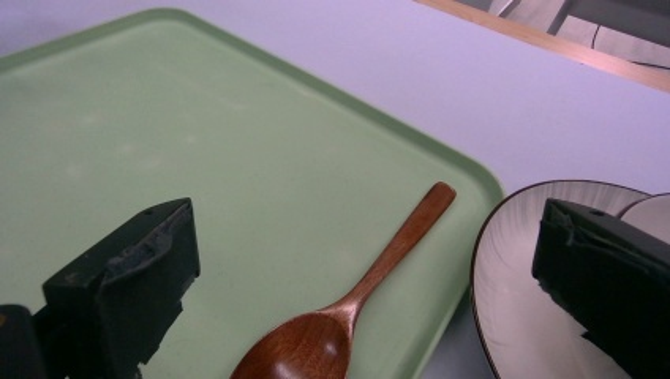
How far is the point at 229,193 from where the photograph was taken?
219 mm

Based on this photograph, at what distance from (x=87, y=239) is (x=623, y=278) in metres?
0.23

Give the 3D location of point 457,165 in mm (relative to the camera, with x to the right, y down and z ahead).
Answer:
(88, -17, 246)

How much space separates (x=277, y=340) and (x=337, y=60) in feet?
0.86

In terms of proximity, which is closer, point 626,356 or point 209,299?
point 626,356

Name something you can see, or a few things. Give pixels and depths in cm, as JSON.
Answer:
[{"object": "tray", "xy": [237, 158], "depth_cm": 23.8}, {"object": "plate", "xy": [512, 267], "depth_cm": 19.3}, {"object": "spoon", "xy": [380, 267], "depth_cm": 18.5}]

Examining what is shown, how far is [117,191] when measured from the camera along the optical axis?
21.2 cm

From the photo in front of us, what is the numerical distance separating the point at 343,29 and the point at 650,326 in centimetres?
37.4

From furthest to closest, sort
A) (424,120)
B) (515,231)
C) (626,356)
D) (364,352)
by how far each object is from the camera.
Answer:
1. (424,120)
2. (515,231)
3. (364,352)
4. (626,356)

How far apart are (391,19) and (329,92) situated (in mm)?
179

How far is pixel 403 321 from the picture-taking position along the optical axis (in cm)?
17.5

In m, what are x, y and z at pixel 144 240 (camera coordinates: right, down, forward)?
(-0.037, 0.010, 0.067)

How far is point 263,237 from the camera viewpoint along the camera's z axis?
20.0 cm

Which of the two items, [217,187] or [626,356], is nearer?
[626,356]

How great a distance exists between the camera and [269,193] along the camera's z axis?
221 millimetres

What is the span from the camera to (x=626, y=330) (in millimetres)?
65

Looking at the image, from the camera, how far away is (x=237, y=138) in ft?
0.82

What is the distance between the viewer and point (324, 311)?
165mm
